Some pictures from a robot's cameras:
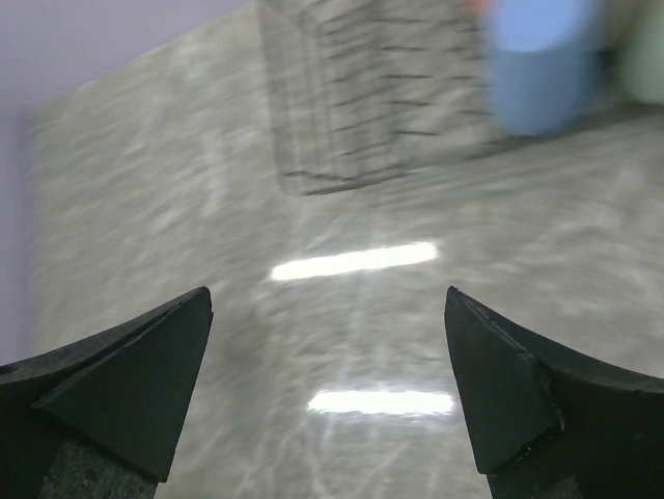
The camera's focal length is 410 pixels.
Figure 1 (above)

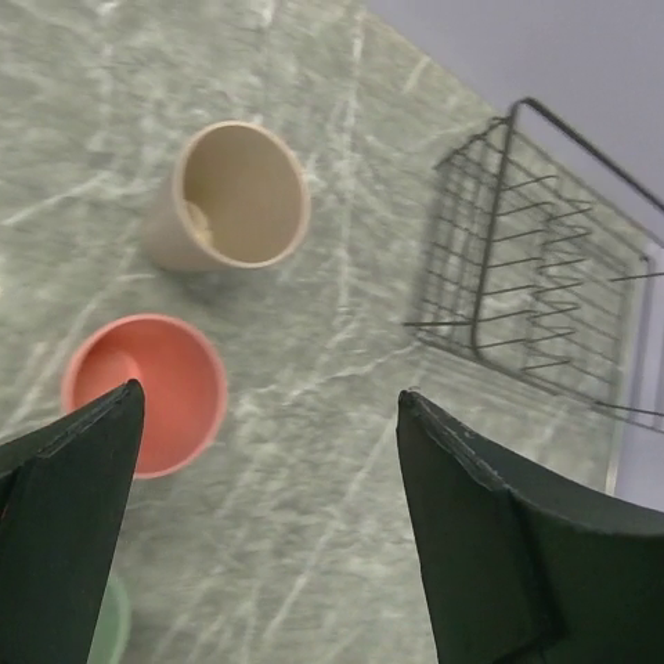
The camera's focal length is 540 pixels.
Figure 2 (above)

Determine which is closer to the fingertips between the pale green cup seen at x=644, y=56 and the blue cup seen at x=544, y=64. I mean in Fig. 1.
the blue cup

